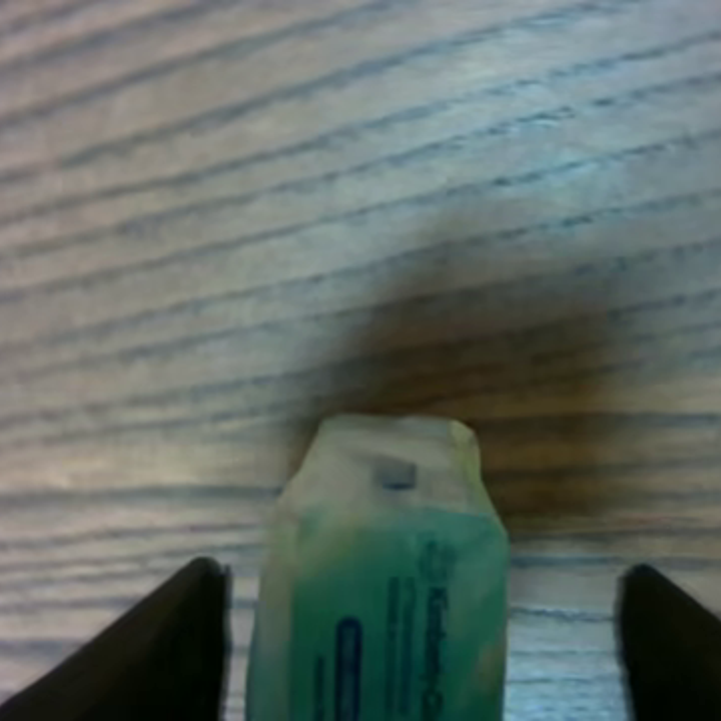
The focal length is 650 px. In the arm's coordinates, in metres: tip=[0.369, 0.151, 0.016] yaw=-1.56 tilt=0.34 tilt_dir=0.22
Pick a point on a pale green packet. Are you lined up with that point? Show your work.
Pale green packet: at (377, 643)
Going straight down, the gripper lands at: (439, 596)
Gap right in the picture ≈ -0.004 m
Gap up in the picture ≈ 0.008 m (measured parallel to the ground, though from here the point appears below the landing spot)
Picture right, in the arm's axes = (cos(yaw), sin(yaw)) = (cos(-1.56), sin(-1.56)) = (0.011, -1.000)
Picture up, in the arm's axes = (-sin(yaw), cos(yaw)) = (1.000, 0.011)
Move = gap right · picture right + gap up · picture up = -0.004 · (0.011, -1.000) + 0.008 · (1.000, 0.011) = (0.008, 0.004) m
New position = tip + move = (0.369, 0.151) + (0.008, 0.004) = (0.377, 0.155) m
Length of the move = √(0.008² + 0.004²) = 0.009 m
Lined up (within 0.02 m)? 0.009 < 0.02, so yes
